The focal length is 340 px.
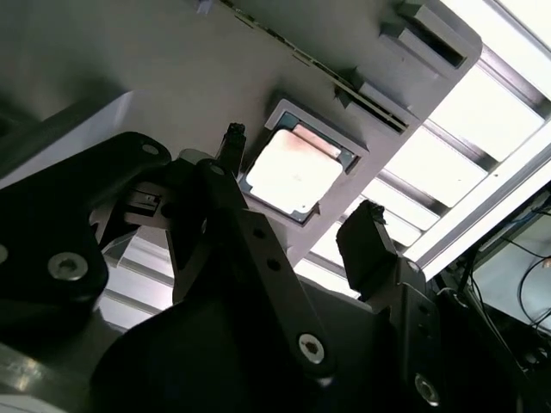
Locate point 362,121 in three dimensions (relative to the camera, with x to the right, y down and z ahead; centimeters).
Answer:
(4.8, -4.5, 18.5)

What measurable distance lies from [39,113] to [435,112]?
220 millimetres

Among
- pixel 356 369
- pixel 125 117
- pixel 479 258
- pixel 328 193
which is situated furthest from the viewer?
pixel 479 258

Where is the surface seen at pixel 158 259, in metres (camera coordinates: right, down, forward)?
(-0.086, 0.041, 0.255)

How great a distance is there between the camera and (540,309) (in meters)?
1.327

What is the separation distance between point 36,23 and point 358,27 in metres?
0.155

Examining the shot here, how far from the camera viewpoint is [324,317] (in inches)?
3.12

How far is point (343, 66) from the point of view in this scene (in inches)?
6.73

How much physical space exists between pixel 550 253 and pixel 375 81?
1.353 m

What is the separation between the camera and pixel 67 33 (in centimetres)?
16.5

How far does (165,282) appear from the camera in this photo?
0.269m

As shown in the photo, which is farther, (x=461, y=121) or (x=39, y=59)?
(x=461, y=121)

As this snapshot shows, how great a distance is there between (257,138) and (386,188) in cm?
8.9

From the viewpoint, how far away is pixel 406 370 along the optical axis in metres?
0.068

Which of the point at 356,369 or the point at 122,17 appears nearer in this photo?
the point at 356,369

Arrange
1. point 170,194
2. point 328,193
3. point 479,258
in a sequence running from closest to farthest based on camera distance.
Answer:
point 170,194, point 328,193, point 479,258

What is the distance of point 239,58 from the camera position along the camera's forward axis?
0.170 meters

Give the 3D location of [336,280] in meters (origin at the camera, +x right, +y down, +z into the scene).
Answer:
(0.048, 0.058, 0.264)

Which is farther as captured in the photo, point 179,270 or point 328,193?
point 328,193

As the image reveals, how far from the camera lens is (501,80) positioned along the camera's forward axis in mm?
180

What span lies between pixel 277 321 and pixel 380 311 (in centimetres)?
4.4

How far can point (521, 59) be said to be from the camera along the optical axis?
17.4 centimetres

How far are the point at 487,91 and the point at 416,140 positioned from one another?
4.4 centimetres
